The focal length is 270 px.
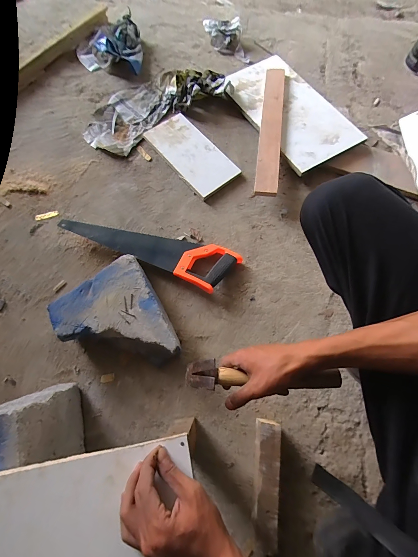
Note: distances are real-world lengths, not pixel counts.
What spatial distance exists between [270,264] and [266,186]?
191 millimetres

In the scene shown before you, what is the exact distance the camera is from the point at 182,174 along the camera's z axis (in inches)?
28.34

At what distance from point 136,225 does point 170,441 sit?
1.638 ft

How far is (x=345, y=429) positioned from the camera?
1.796 ft

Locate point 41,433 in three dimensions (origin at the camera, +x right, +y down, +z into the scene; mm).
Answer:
(-251, 232, 402)

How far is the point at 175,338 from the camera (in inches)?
20.79

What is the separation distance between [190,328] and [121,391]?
193 millimetres

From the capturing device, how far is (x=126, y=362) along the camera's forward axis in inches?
23.09

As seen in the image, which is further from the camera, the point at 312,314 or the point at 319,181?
the point at 319,181

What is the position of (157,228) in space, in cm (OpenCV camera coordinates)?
(-13.2, -12.8, 68.6)

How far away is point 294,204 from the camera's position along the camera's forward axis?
719 mm

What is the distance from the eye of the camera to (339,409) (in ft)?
1.830

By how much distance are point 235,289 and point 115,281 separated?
0.270 metres

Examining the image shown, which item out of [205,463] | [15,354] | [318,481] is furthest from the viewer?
[15,354]

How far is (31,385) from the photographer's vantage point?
0.563 m

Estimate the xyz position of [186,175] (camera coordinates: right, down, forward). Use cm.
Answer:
(-6.0, -27.7, 71.8)

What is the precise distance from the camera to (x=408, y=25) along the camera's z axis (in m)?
0.952

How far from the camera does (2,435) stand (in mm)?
358

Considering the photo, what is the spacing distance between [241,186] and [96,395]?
2.021 ft

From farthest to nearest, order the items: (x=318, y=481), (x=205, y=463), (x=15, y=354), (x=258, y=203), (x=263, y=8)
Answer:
(x=263, y=8), (x=258, y=203), (x=15, y=354), (x=205, y=463), (x=318, y=481)

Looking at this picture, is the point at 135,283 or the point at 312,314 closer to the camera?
the point at 135,283

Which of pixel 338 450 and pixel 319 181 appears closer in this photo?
pixel 338 450

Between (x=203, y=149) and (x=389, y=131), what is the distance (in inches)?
21.64
